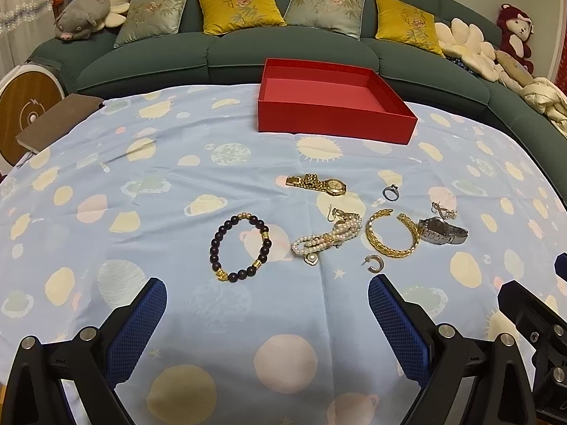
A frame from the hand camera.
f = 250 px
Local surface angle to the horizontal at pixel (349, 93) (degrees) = 2°
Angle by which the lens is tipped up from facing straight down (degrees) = 40°
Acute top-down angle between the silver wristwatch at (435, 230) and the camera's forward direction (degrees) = 88°
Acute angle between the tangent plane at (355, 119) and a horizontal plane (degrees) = 89°
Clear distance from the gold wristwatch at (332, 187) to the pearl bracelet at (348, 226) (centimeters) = 2.6 centimeters
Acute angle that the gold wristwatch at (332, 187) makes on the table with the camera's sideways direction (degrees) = 13°
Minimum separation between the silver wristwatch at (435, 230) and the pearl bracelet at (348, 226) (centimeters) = 6.7 centimeters
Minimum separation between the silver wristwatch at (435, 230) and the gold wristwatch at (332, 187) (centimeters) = 8.9 centimeters
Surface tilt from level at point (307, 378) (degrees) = 0°
